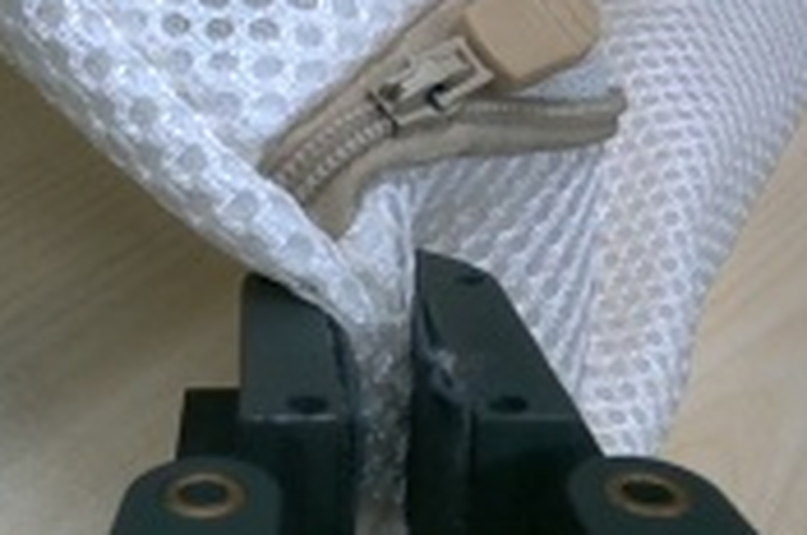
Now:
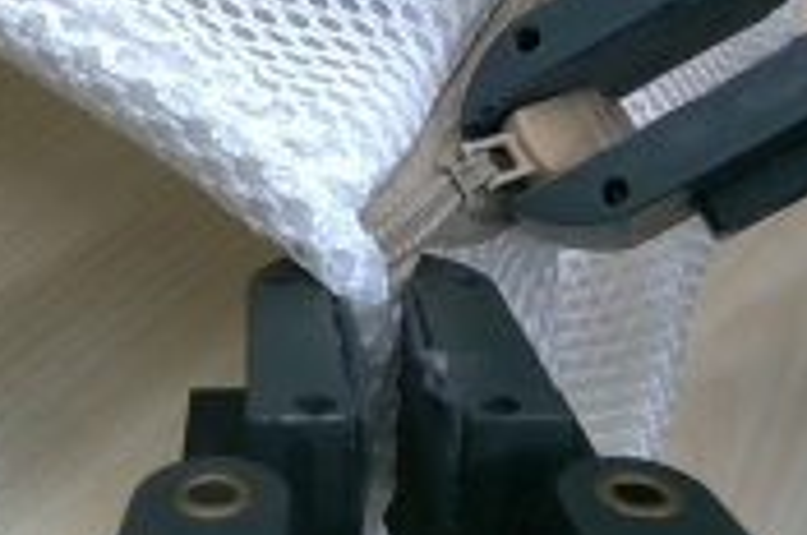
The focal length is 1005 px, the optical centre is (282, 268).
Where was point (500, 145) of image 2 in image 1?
moved
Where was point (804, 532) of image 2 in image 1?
out of view
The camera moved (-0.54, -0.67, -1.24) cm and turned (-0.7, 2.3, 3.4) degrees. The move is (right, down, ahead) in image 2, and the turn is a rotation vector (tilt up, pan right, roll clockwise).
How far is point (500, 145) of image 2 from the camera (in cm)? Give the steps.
Match in image 1: it moved, so can't triangulate
Estimated depth ≈ 11.5 cm
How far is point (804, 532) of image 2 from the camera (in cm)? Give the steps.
Match in image 1: out of view, so can't triangulate
Estimated depth ≈ 17.5 cm
